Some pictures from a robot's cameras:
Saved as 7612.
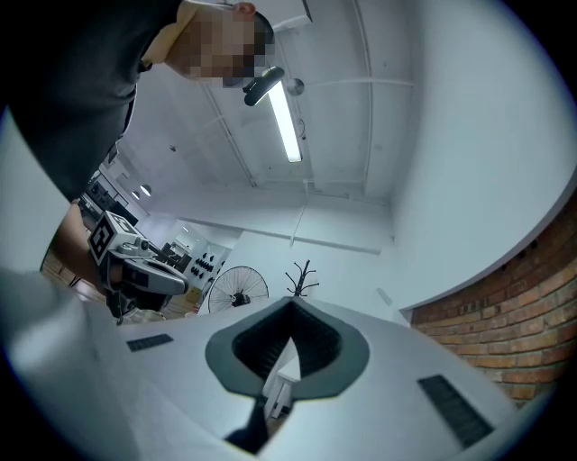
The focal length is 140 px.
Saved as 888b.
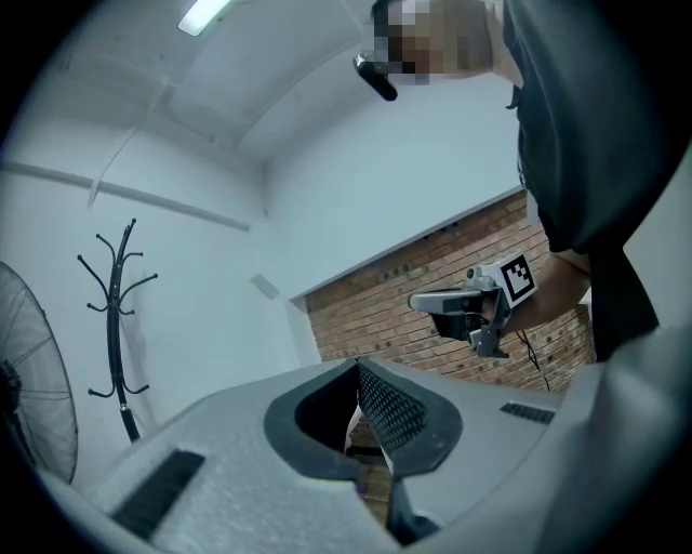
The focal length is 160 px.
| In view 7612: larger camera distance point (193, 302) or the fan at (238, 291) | point (193, 302) |
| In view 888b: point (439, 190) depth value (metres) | 0.80 |
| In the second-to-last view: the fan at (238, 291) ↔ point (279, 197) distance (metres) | 1.90 |
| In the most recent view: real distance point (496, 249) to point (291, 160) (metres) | 1.90 |
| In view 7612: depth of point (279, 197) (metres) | 2.71 |
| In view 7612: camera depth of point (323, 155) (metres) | 1.98 |
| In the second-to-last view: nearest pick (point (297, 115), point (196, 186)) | point (297, 115) |
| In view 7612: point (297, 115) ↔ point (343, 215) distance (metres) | 1.66 |
